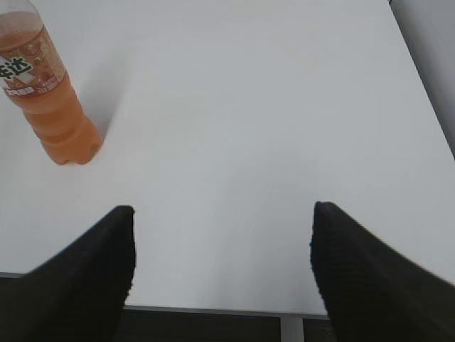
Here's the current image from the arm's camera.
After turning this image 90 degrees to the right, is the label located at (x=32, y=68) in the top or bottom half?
Top.
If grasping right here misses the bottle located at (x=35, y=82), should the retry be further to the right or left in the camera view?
Left.
